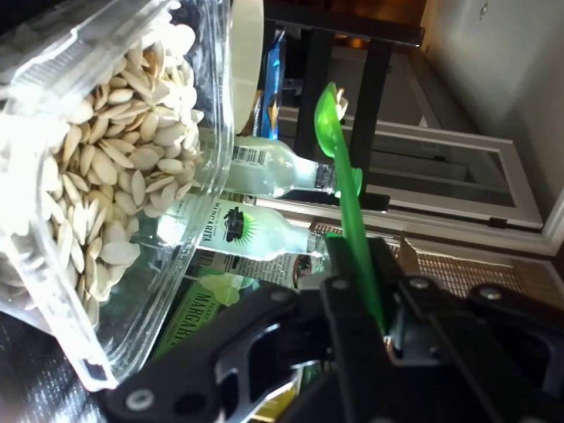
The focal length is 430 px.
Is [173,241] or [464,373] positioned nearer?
[464,373]

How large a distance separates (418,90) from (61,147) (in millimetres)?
4475

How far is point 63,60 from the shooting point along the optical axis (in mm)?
145

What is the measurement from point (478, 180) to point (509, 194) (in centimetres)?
38.3

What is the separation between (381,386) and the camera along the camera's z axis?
7.8 cm

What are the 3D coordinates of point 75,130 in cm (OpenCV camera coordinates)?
(-8.3, -3.3, 17.3)

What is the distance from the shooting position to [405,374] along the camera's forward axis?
0.089 metres

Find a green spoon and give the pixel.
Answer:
[349, 194]

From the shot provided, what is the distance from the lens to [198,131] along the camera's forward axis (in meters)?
0.267

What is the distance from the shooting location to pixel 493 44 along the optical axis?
3432mm

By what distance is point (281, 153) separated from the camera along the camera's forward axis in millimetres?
327

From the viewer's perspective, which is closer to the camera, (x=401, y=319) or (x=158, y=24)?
(x=401, y=319)

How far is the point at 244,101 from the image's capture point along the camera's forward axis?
342 mm

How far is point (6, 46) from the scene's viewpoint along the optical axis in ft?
0.531

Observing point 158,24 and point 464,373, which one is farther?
point 158,24

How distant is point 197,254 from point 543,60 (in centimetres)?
295.7

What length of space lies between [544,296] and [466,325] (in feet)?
7.649

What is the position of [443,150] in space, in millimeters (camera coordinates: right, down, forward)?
(1208, -459, 3233)
